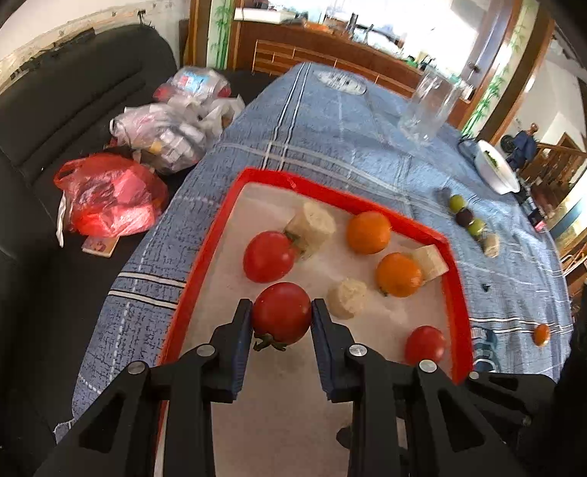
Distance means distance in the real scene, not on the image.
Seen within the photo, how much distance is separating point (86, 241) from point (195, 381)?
2.014 feet

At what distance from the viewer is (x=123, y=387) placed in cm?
5.0

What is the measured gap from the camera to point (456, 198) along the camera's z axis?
10.74 inches

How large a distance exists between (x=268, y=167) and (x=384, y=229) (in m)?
0.12

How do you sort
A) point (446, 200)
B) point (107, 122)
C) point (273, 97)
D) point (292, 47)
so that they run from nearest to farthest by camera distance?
point (446, 200) → point (273, 97) → point (107, 122) → point (292, 47)

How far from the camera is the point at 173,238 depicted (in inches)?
5.83

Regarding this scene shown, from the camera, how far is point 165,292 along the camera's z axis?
0.13 metres

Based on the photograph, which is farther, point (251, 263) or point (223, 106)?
point (223, 106)

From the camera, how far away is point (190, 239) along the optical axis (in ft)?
0.49

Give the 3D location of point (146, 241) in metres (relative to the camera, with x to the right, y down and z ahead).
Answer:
(-0.104, 0.001, 0.145)

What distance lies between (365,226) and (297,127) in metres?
0.17

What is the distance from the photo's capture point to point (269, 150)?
21.6 centimetres

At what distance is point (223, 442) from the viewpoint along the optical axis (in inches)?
3.34

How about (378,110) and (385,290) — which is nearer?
(385,290)

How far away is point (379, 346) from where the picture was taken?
5.69 inches

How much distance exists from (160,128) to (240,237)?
1.882ft

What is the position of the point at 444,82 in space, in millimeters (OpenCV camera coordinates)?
(258, -264, 271)

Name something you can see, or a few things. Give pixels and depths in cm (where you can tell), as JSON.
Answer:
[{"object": "glass jug", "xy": [426, 108]}, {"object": "red tomato", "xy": [281, 319], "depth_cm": 10.1}, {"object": "black sofa", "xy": [63, 108]}, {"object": "red-rimmed tray", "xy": [331, 193], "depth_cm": 18.2}, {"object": "white bowl", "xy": [498, 171]}, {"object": "blue plaid cloth", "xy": [312, 120], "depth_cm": 30.0}]
